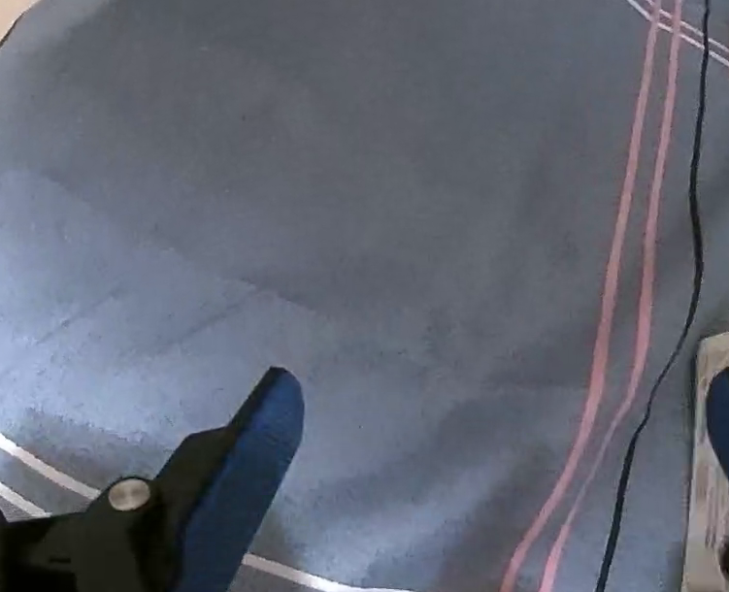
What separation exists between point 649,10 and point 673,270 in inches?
6.15

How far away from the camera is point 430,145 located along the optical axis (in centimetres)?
21.4

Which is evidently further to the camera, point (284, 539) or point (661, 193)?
point (661, 193)

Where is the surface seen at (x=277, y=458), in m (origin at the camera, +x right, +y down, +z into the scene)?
(-0.017, 0.030, 0.107)

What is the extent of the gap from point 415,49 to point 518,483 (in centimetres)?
16.9

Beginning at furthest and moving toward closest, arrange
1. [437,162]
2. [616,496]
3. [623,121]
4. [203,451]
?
1. [623,121]
2. [437,162]
3. [616,496]
4. [203,451]

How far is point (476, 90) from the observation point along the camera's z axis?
0.226 meters

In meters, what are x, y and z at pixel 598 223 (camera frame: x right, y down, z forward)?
(0.090, -0.027, 0.217)

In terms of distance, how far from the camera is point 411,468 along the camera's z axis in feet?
0.576

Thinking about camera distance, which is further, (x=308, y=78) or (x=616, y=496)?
(x=308, y=78)

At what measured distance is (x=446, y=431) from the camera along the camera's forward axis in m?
0.181

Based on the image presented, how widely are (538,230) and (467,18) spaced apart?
0.336ft

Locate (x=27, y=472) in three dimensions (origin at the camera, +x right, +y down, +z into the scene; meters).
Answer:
(-0.103, 0.054, 0.153)

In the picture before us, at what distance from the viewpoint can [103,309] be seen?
6.79 inches

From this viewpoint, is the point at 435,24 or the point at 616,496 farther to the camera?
the point at 435,24

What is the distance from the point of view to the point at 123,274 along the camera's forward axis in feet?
0.582

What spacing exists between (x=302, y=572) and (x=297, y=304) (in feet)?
0.266

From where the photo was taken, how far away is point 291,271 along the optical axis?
189 millimetres

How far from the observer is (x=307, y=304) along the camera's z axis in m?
0.186

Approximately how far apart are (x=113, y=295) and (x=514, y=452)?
13.5 cm

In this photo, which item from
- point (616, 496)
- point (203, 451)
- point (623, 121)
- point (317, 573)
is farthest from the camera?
point (623, 121)

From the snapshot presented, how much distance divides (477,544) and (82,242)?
154mm

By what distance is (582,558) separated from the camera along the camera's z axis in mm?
177
